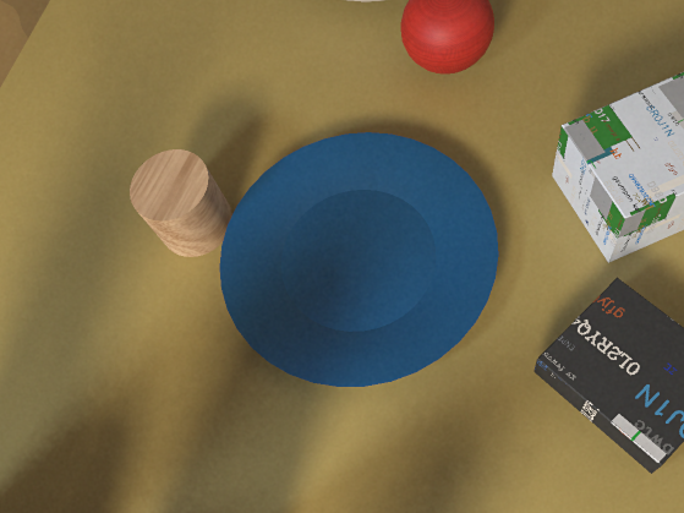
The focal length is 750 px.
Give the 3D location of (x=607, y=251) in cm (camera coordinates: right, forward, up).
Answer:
(17.4, 49.2, 0.3)

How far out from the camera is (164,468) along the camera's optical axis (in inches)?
19.22

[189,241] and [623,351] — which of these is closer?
[623,351]

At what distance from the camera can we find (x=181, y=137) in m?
0.603

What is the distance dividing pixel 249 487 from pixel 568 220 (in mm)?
279

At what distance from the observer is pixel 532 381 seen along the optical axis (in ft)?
1.557

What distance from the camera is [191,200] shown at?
1.659 feet

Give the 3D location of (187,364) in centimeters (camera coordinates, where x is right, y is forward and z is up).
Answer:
(-10.8, 51.7, -7.5)

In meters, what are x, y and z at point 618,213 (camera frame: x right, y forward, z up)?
(0.166, 0.450, 0.026)

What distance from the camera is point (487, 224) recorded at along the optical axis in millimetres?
509

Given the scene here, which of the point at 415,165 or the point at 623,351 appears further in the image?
the point at 415,165

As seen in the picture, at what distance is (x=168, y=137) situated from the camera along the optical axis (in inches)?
23.81

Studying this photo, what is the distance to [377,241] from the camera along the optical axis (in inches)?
20.85

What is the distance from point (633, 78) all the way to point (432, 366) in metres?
0.266

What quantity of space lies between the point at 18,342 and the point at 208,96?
24.4cm

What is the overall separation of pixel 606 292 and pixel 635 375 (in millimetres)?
54

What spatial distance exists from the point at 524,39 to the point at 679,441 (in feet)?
1.067

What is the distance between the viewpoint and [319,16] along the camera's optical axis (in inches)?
24.95

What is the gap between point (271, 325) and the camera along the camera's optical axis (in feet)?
1.662

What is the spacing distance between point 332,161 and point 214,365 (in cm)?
17.2
